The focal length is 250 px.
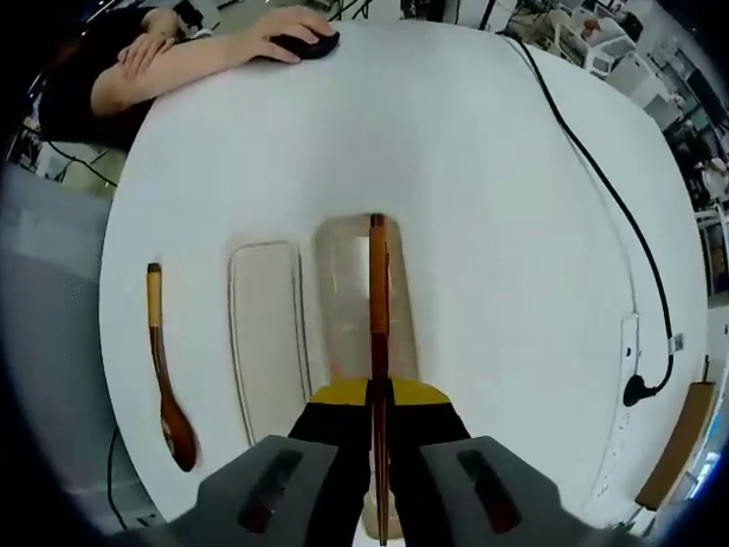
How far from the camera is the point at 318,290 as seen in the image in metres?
0.159

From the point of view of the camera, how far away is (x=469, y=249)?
0.162 meters

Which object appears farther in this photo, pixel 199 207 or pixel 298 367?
pixel 199 207

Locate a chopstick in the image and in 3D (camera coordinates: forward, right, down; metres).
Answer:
[378,304], at (0.144, 0.008, 0.018)

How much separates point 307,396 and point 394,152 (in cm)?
18.7

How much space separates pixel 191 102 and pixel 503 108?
36.7cm

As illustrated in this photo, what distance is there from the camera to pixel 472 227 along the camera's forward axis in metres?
0.165

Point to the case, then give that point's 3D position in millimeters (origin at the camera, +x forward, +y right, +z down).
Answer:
(363,334), at (152, 0, 38)

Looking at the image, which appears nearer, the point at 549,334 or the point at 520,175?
the point at 549,334

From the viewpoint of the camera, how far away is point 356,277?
15.8 centimetres

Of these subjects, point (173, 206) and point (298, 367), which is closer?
point (298, 367)

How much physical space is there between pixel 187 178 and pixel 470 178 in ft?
0.820

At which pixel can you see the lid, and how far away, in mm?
(266, 345), 154 mm

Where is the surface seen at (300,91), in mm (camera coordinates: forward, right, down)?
(192, -65, -177)

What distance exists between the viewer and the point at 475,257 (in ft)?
0.529

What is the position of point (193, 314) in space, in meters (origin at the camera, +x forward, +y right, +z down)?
(0.159, -0.132, 0.032)

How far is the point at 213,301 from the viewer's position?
161mm

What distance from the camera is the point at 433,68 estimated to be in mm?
196

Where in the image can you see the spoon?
(163,369)

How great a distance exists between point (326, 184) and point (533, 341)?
0.193m

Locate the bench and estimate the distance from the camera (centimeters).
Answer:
(481,169), 17.3 centimeters

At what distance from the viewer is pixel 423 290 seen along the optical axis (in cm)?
15.9
